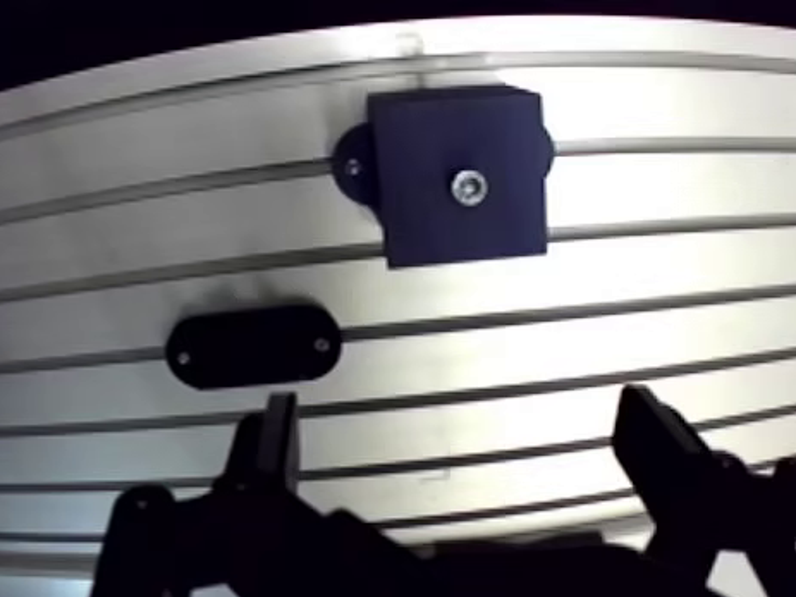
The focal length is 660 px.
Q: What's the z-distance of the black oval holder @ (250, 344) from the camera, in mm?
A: 374 millimetres
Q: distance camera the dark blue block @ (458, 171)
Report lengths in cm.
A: 27.6 centimetres
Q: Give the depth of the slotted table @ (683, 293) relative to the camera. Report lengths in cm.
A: 37.4 centimetres
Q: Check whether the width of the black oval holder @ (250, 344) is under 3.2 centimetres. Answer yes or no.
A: No
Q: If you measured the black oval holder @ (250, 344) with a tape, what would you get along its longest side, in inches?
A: 4.2 inches
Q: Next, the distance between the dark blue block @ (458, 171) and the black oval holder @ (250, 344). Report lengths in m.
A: 0.161 metres
